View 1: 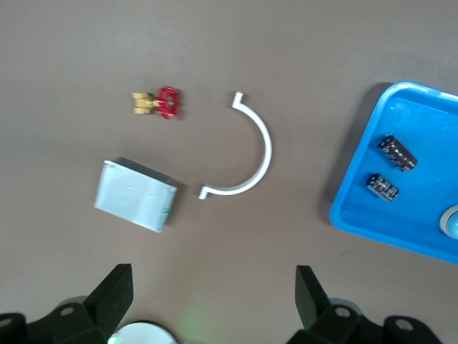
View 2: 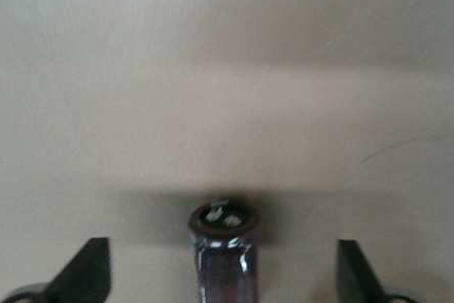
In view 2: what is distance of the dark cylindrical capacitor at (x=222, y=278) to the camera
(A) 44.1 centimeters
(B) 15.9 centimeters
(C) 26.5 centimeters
(B) 15.9 centimeters
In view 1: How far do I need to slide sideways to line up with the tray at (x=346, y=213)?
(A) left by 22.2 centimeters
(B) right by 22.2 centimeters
(B) right by 22.2 centimeters
